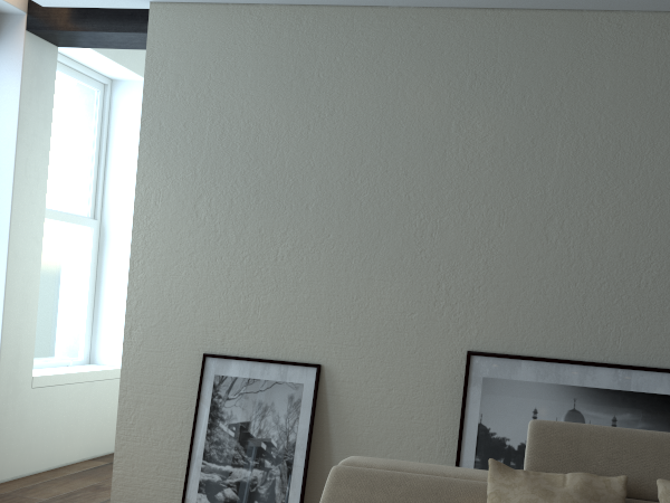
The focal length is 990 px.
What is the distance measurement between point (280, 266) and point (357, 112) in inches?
37.9

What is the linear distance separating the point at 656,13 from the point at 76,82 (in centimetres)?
450

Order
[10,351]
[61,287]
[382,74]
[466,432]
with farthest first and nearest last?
[61,287]
[10,351]
[382,74]
[466,432]

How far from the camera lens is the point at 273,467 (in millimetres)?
5437

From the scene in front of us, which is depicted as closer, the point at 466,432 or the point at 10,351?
the point at 466,432

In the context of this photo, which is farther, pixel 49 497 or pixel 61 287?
pixel 61 287

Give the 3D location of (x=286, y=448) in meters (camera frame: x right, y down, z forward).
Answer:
(-0.27, 1.09, 5.45)

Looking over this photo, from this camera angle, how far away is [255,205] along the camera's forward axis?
5.70 meters

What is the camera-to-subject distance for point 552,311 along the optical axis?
5.23m

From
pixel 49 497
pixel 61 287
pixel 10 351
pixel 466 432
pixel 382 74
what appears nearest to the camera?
pixel 466 432

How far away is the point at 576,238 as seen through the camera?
5.23m

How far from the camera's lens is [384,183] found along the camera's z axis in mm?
5516

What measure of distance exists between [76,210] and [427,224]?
3547 millimetres

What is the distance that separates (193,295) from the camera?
5753mm

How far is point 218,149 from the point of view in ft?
19.0

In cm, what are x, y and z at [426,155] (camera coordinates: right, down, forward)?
(50, -52, 547)

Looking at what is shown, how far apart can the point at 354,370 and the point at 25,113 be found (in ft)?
9.13

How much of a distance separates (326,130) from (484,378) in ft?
5.38

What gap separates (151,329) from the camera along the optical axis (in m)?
5.81

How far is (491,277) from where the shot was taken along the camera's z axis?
533 centimetres

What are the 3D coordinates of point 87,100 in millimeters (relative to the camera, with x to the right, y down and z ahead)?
(-1940, -1183, 7995)

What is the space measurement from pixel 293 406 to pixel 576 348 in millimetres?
1589

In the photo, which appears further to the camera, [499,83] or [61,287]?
[61,287]
